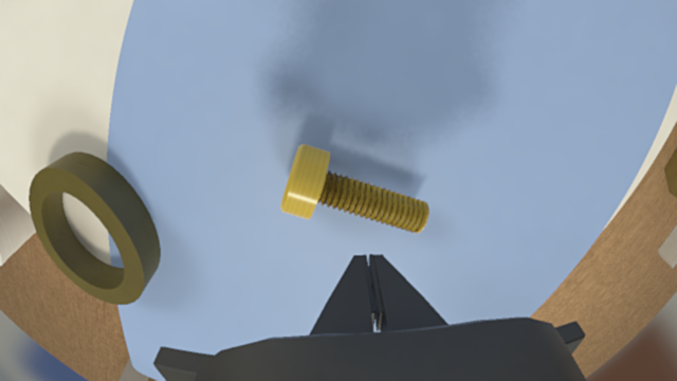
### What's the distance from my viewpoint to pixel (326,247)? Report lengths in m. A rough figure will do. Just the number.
0.16

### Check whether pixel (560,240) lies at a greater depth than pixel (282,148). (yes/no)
yes

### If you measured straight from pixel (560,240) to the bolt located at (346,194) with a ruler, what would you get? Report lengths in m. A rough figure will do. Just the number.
0.16

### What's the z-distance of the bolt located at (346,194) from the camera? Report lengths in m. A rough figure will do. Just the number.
0.12

